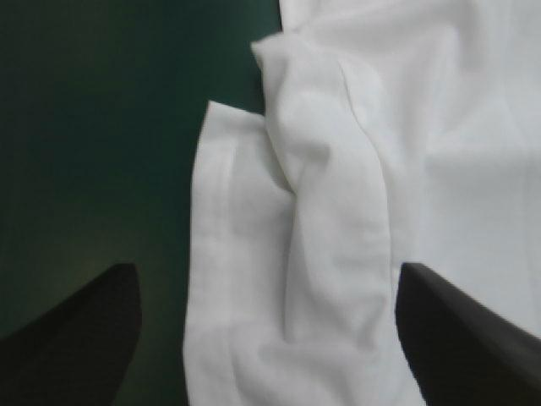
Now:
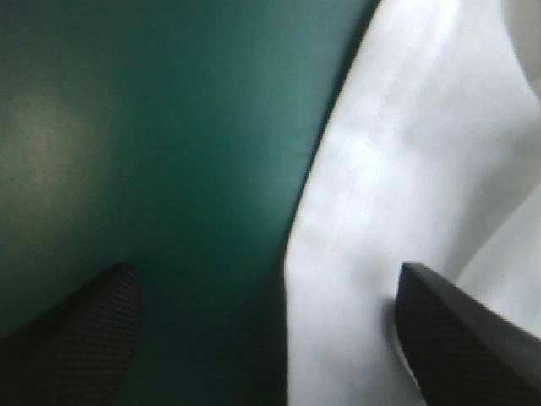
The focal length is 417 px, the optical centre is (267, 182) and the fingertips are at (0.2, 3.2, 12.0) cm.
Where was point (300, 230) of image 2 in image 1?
[191, 299]
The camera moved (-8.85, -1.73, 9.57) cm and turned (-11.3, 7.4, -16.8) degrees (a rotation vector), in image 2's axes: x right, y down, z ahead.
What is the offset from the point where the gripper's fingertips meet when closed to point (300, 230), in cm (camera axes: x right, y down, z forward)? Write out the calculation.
Same point in image 1: (191, 299)
Lens distortion: small
Corrected for the turn = (191, 299) rotated by (11.3, -7.4, 16.8) degrees = (118, 183)
Disparity in x = 118 - 300 = -182 px
Pixels from centre = 118 - 267 = -149 px
Depth = (focal length * move right - pixels from centre * move ahead) / disparity = (417 * (-8.85) - (-149) * 9.57) / (-182) = (-3690.45 - (-1425.93)) / (-182) = -2264.52 / (-182) = 12.4 cm
Right of the camera = (x - centre x) * depth / focal length = (300 - 267) * 12.4 / 417 = 1.0 cm
Down from the camera = (y - centre y) * depth / focal length = (230 - 182) * 12.4 / 417 = 1.4 cm
From the fingertips = (right, down, depth) - fingertips = (1.0, 1.4, 12.4) - (0.2, 3.2, 12.0) = (0.8, -1.8, 0.4) cm
Between the fingers? maybe
